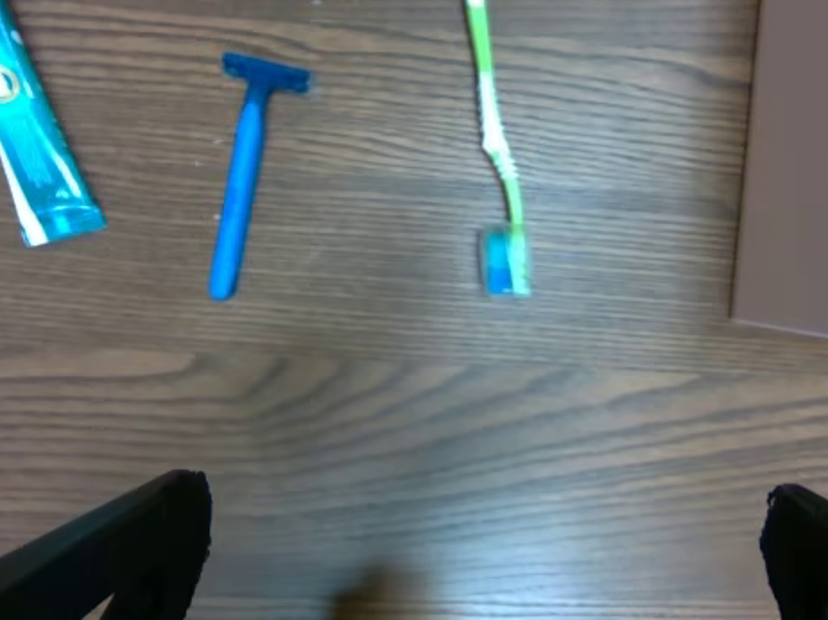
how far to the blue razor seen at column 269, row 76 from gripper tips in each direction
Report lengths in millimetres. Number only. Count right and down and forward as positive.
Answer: -98, -47, 212
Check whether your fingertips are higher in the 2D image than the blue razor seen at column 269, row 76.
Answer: no
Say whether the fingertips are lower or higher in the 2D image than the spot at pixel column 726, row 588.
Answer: higher
